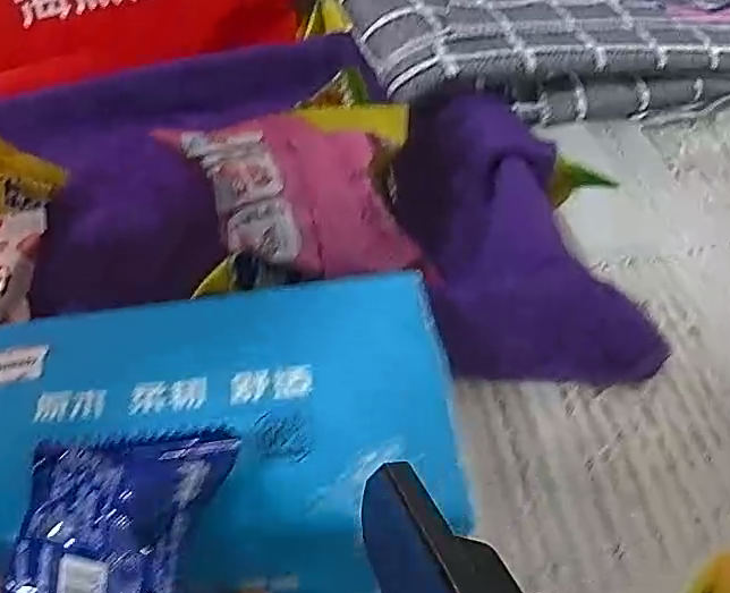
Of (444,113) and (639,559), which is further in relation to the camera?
(444,113)

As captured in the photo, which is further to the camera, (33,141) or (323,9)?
(323,9)

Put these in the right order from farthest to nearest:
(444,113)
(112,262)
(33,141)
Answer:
(33,141) → (444,113) → (112,262)

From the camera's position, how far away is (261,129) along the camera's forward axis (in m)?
0.250

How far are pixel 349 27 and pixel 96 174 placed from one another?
16.8 centimetres

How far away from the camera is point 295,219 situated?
0.778 feet

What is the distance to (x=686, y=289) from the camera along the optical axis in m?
0.290

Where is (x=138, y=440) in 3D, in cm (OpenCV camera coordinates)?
(-5.7, 3.8, 17.0)

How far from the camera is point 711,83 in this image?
373 millimetres

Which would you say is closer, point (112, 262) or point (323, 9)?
point (112, 262)

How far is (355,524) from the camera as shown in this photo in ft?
0.540

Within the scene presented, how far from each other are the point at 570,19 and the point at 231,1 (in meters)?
0.194

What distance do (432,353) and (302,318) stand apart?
0.132 ft

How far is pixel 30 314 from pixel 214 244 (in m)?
0.091

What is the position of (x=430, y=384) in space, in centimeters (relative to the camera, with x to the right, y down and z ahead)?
(1.8, 2.4, 18.9)

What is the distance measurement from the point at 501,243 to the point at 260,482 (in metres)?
0.151

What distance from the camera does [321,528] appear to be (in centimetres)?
16.5

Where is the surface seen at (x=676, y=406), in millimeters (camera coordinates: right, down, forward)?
(123, 41, 250)

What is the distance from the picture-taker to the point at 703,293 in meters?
0.289

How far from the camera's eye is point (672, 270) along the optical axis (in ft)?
0.980

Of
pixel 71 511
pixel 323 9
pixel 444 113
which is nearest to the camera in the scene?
pixel 71 511

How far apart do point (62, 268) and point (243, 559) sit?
0.196m

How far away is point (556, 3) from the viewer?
0.368 metres
